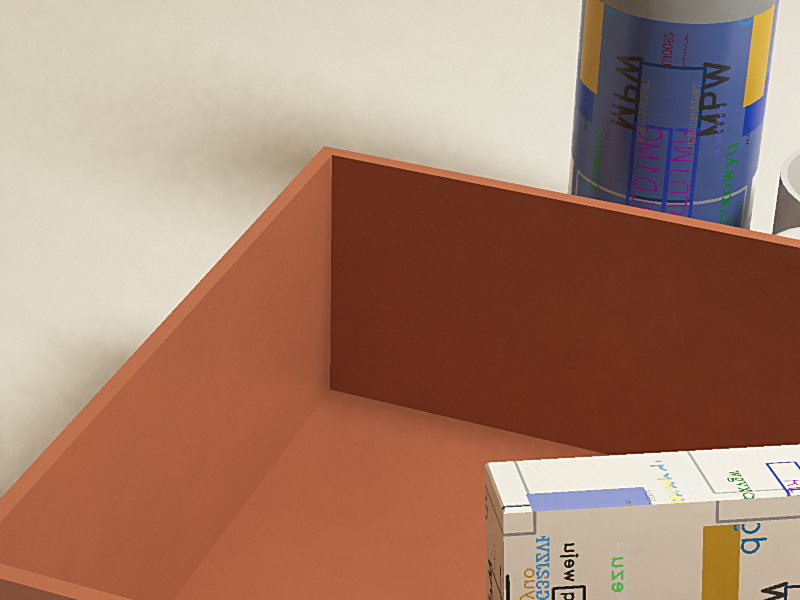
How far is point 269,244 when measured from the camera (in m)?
0.813

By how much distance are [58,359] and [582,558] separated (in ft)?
1.259

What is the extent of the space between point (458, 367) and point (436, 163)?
0.248 m

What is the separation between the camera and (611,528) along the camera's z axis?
2.043 ft

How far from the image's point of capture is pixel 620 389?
0.865 m

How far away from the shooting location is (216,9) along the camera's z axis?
128.4cm

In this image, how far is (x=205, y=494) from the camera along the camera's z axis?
804 millimetres

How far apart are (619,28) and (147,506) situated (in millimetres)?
314

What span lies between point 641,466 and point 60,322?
39.9cm

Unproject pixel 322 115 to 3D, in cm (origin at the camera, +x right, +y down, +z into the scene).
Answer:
(-4.3, -10.3, 116.1)

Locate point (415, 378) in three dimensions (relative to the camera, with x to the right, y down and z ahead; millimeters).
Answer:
(7, 34, 901)

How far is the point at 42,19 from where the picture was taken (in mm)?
1265

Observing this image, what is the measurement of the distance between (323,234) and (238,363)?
0.087m

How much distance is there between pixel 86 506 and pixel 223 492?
0.413ft

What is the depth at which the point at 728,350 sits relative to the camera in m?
0.837

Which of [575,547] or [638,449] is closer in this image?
[575,547]

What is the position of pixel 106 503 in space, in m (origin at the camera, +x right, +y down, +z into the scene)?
(-0.101, 0.070, 0.716)

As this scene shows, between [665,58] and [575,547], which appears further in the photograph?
[665,58]

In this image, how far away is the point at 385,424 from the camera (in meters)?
0.899

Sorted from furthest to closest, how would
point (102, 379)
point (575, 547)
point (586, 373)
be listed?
point (102, 379) → point (586, 373) → point (575, 547)

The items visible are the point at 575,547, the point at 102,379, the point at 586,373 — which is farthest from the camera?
the point at 102,379

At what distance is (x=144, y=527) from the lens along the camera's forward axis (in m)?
0.753
